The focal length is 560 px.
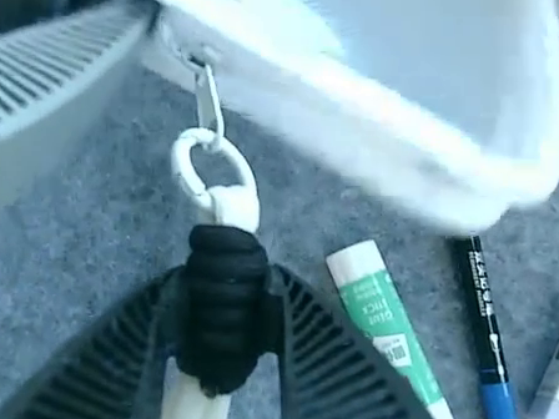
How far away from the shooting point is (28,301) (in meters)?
0.213

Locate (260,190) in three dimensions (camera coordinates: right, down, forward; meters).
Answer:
(-0.008, -0.008, 0.228)

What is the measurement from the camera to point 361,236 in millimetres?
226

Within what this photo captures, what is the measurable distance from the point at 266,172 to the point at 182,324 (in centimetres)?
11.7

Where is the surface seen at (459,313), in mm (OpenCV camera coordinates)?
(69, 40, 222)

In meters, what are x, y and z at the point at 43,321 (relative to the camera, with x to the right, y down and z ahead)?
(-0.089, 0.042, 0.211)

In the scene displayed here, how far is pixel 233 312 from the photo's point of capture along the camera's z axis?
0.397 feet

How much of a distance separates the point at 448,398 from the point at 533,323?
44 millimetres

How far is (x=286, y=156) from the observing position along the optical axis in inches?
9.10

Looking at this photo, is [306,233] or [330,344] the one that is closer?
[330,344]

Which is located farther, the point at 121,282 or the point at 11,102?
the point at 121,282

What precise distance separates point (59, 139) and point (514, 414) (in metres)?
0.184

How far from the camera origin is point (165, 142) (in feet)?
0.757

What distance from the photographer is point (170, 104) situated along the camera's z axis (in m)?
0.235

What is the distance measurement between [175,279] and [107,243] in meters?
0.107

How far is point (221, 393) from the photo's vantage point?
0.128 m

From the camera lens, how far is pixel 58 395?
0.086 m

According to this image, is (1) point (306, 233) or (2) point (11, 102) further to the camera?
(1) point (306, 233)

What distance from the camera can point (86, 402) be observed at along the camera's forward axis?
87mm

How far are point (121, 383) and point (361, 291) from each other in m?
0.131

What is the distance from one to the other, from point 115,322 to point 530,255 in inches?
7.02
